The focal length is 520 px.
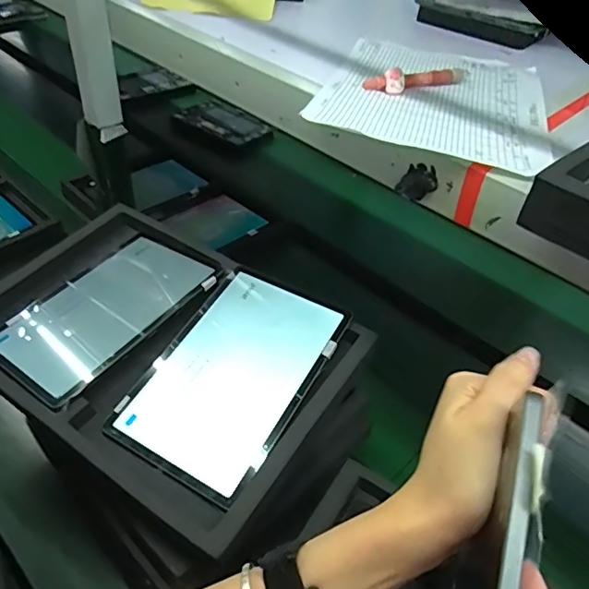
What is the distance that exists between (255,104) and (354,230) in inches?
49.61

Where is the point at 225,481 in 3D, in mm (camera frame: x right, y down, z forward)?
(-66, 180, 497)

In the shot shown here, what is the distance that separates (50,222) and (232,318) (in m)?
0.62

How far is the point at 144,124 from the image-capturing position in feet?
4.73

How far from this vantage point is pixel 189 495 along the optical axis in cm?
48.8

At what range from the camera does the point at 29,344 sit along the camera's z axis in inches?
23.39

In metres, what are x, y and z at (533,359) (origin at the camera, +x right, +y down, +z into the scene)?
(0.130, 0.036, 0.282)

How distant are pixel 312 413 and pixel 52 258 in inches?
16.53

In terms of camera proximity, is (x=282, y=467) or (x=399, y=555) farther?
(x=282, y=467)

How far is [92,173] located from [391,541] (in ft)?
2.36

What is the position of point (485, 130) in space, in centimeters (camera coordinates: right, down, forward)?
(17.3, -14.8, 46.9)

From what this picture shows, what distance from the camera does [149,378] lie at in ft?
1.88

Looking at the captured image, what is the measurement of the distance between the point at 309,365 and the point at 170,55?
16.02 inches

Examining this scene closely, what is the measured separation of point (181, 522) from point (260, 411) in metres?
0.13

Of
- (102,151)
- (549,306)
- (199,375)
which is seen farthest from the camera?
(549,306)

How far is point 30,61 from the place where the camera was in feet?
7.12

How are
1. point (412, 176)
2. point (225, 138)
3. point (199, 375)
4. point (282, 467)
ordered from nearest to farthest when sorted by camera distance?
point (412, 176) → point (282, 467) → point (199, 375) → point (225, 138)

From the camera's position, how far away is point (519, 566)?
0.20 m

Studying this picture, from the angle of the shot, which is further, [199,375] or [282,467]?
[199,375]

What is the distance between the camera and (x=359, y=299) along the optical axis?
138.1cm

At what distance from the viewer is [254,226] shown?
1097 millimetres

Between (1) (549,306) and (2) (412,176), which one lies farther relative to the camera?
(1) (549,306)

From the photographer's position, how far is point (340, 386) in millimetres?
552
